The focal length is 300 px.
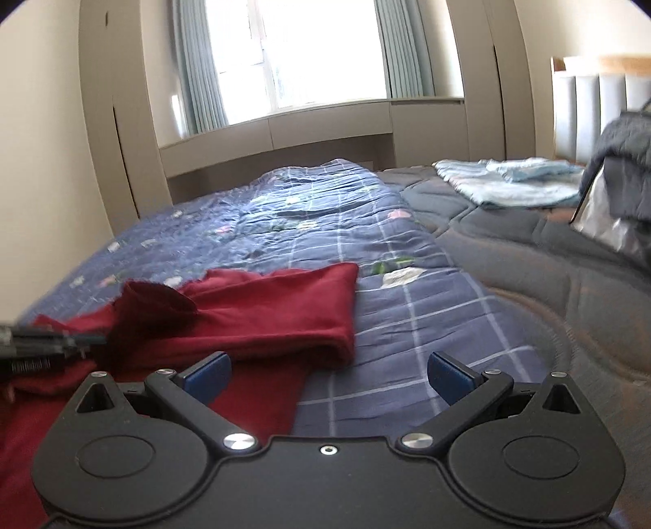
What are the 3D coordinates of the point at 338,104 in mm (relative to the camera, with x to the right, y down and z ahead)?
(46, -965, 1482)

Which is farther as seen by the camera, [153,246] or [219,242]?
[153,246]

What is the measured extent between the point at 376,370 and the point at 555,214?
1.990ft

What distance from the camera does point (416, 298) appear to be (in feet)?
0.949

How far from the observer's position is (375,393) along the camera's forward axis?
20.1cm

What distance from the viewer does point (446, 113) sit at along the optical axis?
4.921 feet

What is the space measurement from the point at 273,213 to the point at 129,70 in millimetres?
1719

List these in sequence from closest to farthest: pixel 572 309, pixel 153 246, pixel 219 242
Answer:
pixel 572 309 → pixel 219 242 → pixel 153 246

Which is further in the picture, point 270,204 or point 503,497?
point 270,204

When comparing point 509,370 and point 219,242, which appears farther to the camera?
point 219,242

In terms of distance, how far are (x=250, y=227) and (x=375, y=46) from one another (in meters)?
2.041

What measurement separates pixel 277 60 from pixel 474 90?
142.6cm

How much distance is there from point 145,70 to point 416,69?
1.814 m

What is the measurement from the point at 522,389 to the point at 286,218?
58.5cm

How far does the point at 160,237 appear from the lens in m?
0.768

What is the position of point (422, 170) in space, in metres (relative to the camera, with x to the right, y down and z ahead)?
(0.367, -0.433, 1.116)

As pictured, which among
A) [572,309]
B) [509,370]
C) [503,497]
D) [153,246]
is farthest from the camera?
[153,246]

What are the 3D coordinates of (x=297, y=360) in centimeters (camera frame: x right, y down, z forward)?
(-2.5, 6.1, 22.5)

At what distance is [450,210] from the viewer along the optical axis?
63.3 cm

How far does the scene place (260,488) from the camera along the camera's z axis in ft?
0.140

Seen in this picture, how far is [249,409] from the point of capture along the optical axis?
18.7 cm

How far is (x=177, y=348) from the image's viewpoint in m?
0.200

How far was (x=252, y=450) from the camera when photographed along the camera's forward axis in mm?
53
